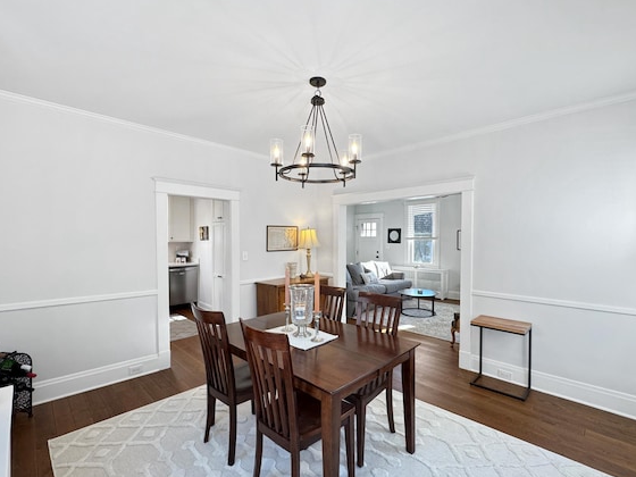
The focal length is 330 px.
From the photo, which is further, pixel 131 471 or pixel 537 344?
pixel 537 344

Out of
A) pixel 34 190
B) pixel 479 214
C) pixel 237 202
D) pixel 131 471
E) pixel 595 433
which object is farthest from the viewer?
pixel 237 202

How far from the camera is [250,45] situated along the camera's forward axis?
2.06 metres

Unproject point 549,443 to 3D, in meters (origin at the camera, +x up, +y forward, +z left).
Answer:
(-1.49, 2.31, -1.68)

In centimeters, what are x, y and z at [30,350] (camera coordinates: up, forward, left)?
(-98, 286, 251)

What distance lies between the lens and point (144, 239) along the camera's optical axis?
351 centimetres

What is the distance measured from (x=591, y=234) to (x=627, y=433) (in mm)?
1584

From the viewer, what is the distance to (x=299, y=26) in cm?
187

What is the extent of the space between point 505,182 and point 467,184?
38cm

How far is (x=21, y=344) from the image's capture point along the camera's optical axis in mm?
2821

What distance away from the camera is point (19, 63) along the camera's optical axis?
2.29m

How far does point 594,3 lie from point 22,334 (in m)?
4.56

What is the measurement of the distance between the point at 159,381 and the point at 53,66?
9.35 ft

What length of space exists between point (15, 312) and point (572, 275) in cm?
491

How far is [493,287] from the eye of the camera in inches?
136

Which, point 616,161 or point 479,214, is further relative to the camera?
point 479,214

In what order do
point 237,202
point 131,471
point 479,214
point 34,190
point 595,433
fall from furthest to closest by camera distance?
1. point 237,202
2. point 479,214
3. point 34,190
4. point 595,433
5. point 131,471

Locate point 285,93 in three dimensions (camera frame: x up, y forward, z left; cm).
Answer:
(116, 270, 26)

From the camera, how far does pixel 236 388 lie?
217 centimetres

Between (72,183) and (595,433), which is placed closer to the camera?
(595,433)

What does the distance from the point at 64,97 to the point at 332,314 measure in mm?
2953

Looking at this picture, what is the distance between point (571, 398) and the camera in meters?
2.93

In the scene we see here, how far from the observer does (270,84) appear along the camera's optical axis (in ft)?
8.34
